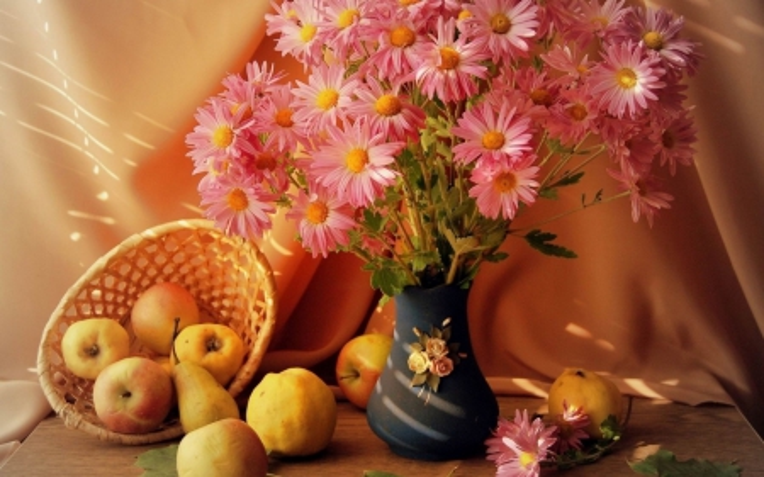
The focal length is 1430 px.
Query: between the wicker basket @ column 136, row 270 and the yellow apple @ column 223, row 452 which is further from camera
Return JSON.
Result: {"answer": "wicker basket"}
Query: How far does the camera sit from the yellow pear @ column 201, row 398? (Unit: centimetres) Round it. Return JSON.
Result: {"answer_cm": 125}
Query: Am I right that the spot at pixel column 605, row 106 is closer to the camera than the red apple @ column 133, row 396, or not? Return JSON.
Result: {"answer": true}
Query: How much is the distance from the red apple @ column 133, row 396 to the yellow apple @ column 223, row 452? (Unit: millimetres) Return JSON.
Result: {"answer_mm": 144}
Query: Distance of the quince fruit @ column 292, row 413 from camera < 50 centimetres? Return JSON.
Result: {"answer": false}
